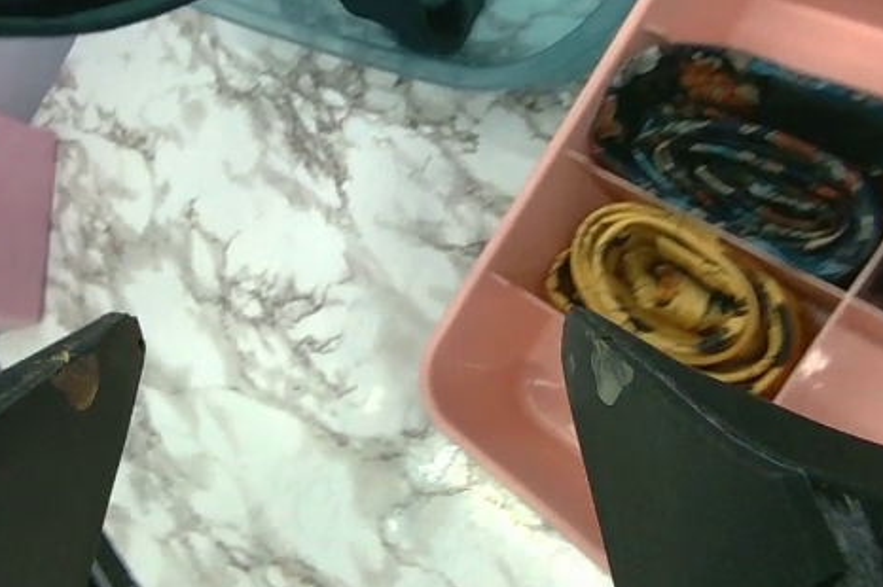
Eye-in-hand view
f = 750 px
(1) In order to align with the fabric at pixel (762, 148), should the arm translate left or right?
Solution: Looks like right.
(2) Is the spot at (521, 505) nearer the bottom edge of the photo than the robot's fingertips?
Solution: Yes.
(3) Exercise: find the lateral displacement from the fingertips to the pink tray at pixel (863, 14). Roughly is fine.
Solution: From here, 0.21 m to the right.
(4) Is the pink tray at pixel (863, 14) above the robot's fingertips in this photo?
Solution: Yes.
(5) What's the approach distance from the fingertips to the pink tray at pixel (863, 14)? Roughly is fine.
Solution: 0.19 m or so.
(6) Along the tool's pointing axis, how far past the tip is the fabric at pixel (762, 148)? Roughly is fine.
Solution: Estimated 0.12 m.
